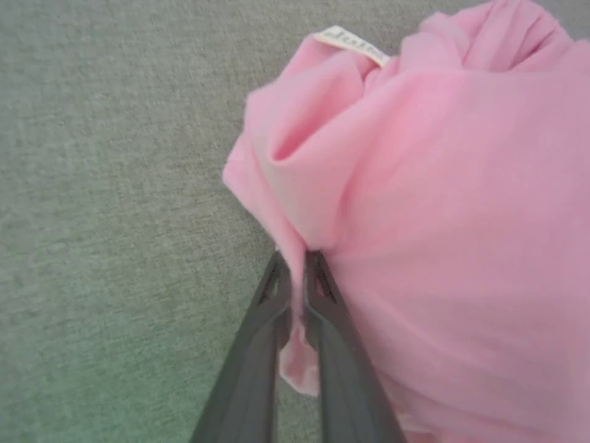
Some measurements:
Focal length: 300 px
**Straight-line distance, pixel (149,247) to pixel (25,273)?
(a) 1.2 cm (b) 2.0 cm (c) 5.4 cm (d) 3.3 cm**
d

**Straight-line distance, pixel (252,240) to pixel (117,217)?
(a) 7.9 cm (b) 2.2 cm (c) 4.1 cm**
c

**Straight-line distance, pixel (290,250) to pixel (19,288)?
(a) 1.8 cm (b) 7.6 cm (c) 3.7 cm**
b

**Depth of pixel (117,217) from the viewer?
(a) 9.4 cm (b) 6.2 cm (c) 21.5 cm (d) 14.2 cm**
a

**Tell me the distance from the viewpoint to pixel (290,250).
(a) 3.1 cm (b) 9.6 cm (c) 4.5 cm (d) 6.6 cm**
b

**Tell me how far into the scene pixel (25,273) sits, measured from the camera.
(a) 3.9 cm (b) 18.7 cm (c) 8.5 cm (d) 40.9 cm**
c

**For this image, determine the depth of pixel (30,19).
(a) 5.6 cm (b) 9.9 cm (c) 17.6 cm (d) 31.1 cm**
b

